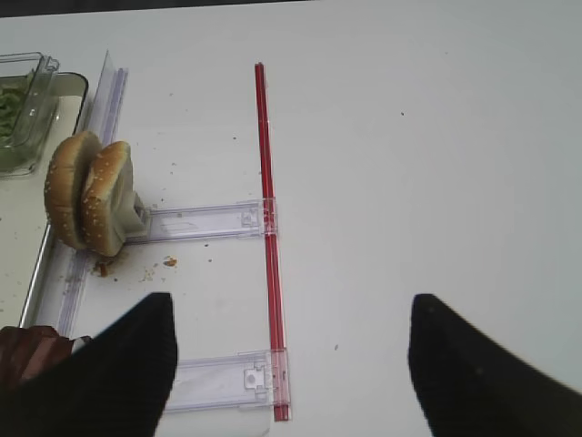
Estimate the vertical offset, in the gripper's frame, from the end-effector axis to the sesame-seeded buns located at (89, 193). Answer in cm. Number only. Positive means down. +2.3
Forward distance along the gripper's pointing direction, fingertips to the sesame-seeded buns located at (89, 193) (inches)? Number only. 6.5
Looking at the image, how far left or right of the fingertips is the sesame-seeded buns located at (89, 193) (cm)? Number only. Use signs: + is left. +12.7
